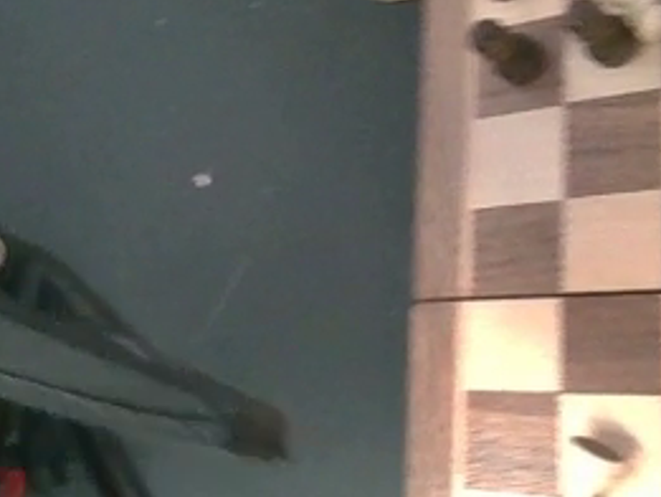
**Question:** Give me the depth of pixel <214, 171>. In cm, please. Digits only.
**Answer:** 42.7

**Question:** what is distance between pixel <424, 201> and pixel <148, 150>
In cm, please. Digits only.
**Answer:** 17.4

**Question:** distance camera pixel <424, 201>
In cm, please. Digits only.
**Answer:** 32.9

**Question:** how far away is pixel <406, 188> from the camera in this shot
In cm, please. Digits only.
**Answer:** 36.3

